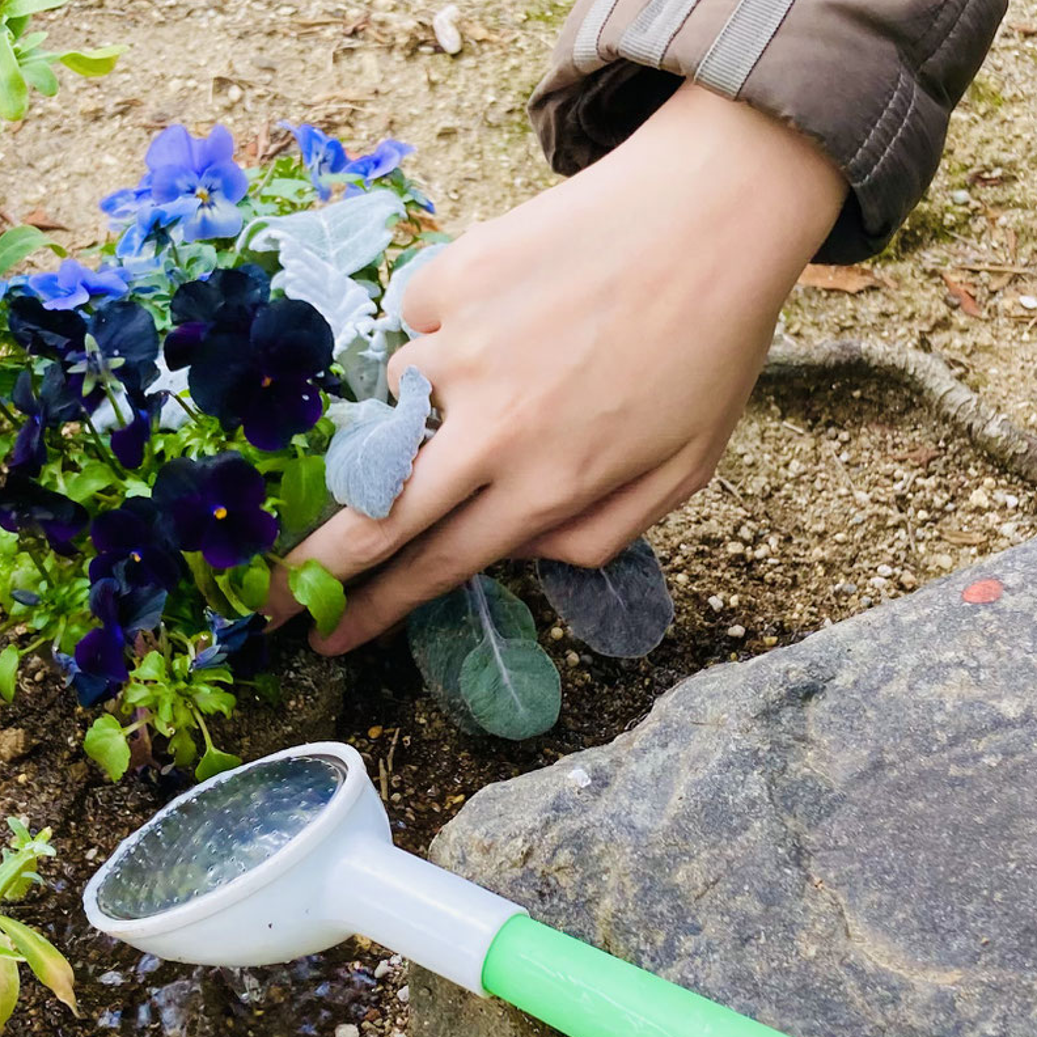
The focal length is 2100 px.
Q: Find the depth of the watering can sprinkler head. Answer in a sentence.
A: The watering can sprinkler head sits about 39.9 cm away.
